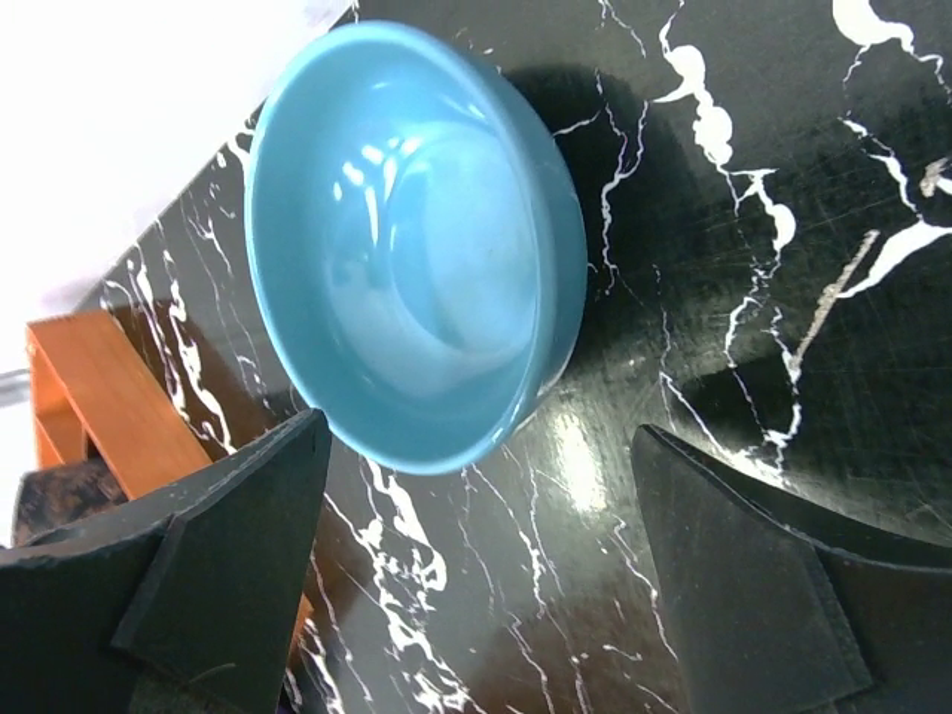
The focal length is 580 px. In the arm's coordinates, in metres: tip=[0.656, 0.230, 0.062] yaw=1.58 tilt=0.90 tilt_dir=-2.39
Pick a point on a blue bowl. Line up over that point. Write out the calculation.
Blue bowl: at (414, 229)
Spot straight below the gripper: (474, 439)
Error right in the image ≈ -0.051 m
Error up in the image ≈ 0.050 m
Image right, in the arm's axes = (cos(yaw), sin(yaw)) = (cos(1.58), sin(1.58)) = (-0.009, 1.000)
Image up, in the arm's axes = (-sin(yaw), cos(yaw)) = (-1.000, -0.009)
Move = error right × image right + error up × image up = -0.051 × (-0.009, 1.000) + 0.050 × (-1.000, -0.009) = (-0.050, -0.051) m
New position = tip + move = (0.656, 0.230) + (-0.050, -0.051) = (0.606, 0.179) m
Distance to move = √((-0.050)² + (-0.051)²) = 0.071 m
Already lined up (within 0.02 m)? 0.071 ≥ 0.02, so no
